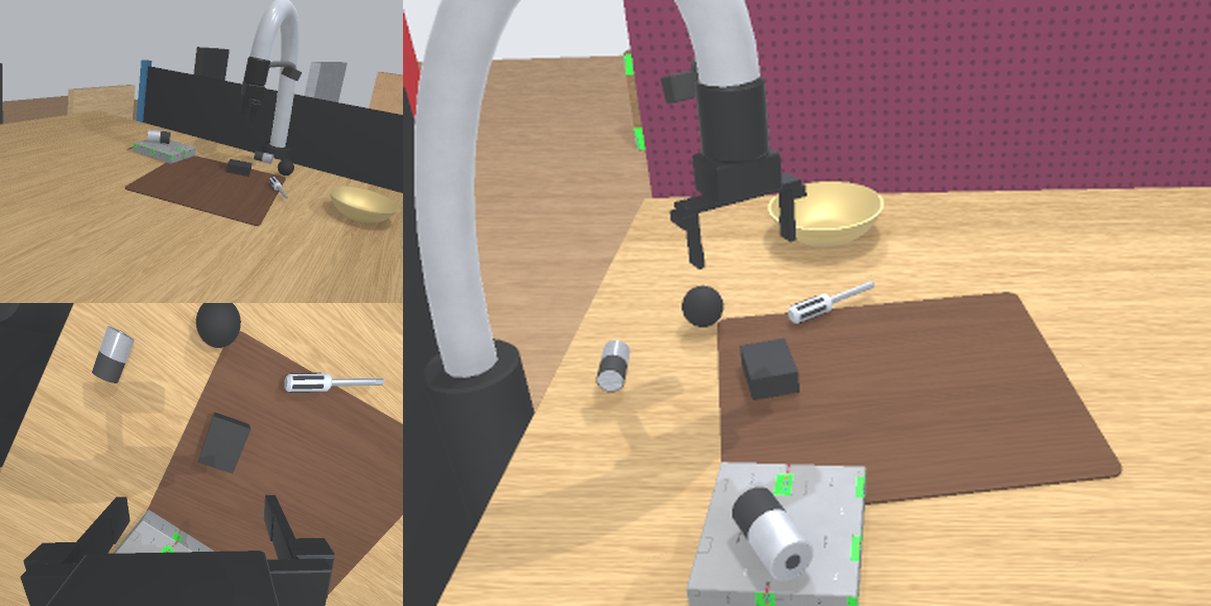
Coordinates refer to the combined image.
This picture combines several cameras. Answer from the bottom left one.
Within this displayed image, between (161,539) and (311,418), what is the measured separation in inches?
9.75

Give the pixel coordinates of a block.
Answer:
(223, 443)

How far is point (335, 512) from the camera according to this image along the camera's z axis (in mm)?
279

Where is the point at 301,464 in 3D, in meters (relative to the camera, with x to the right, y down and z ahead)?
(0.129, 0.013, 0.259)

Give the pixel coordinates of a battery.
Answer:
(112, 355)

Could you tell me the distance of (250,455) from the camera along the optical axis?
10.37 inches

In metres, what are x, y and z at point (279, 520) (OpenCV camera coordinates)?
(0.039, 0.033, 0.103)

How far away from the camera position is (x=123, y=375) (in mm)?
248

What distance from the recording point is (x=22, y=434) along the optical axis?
0.293 metres

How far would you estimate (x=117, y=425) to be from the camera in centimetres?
27.3

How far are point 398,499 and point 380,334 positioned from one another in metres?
0.213

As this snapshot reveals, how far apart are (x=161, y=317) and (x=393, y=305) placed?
0.240 meters

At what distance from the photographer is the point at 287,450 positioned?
0.255 meters

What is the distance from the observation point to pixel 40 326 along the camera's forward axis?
25.8 cm

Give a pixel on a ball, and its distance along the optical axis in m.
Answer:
(218, 322), 0.175 m

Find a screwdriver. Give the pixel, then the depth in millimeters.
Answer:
(322, 383), 202 millimeters

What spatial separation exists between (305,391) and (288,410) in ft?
0.100

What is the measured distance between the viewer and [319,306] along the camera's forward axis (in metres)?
0.194

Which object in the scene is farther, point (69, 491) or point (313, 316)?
point (69, 491)
